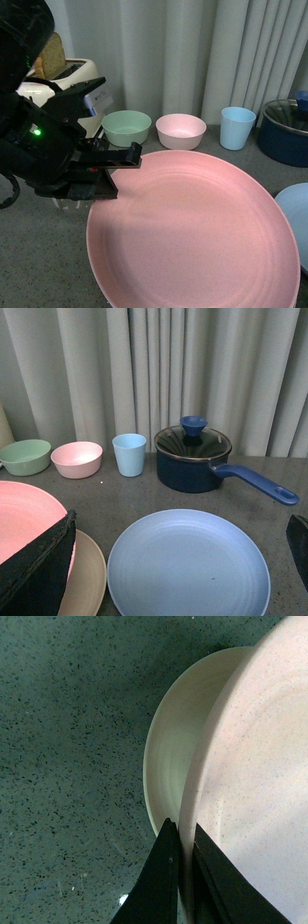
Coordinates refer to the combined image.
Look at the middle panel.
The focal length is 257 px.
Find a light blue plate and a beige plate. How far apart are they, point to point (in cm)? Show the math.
Light blue plate: at (188, 564), depth: about 38.2 cm
Beige plate: at (87, 574), depth: about 35.0 cm
Difference across the image: about 14.3 cm
Depth difference = 38.2 - 35.0 = 3.2 cm
Straight-line distance = sqrt(difference across the image^2 + depth difference^2) = sqrt(14.3^2 + 3.2^2) = 14.7 cm
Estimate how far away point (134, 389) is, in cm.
62.0
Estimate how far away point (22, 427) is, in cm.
70.4
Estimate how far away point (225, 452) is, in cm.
52.0
